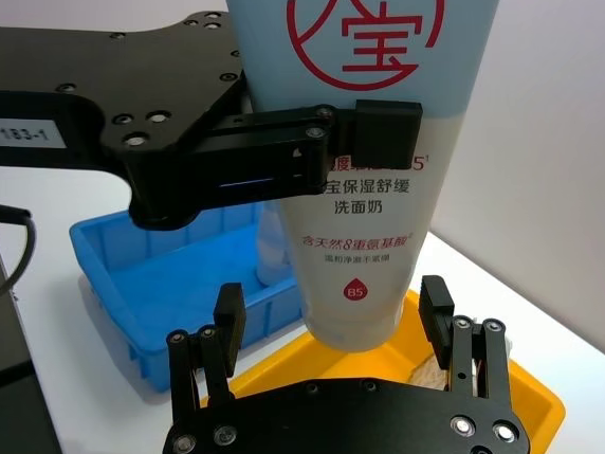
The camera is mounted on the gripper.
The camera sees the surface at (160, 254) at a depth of 48.0 cm.
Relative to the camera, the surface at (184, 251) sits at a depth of 49.3 cm.
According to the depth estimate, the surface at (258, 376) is 29.8 cm from the camera.
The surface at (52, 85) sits 11.1 cm from the camera.
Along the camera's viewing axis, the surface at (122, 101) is 10.8 cm out.
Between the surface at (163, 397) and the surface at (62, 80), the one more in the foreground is the surface at (62, 80).
